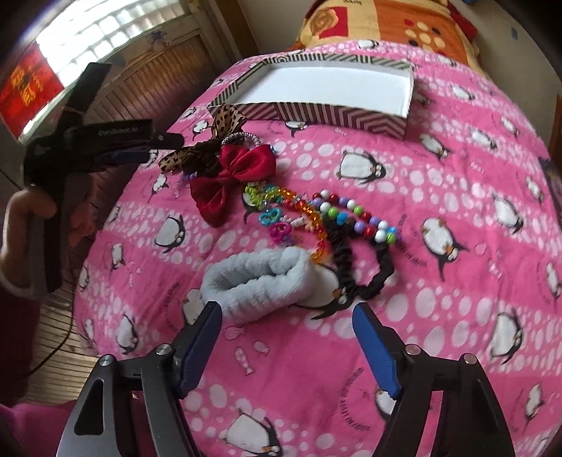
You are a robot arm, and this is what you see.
What's the z-distance of the striped box at (316, 113) from the camera? (in centimeters)
24.3
What's the z-distance of the grey scrunchie at (258, 281) from the camera? (in centimeters)
15.3
What's the z-distance of pixel (241, 343) from the camera? (in centimeters)
16.6
What's the z-distance of pixel (334, 169) from the camera? (in centimeters)
21.8
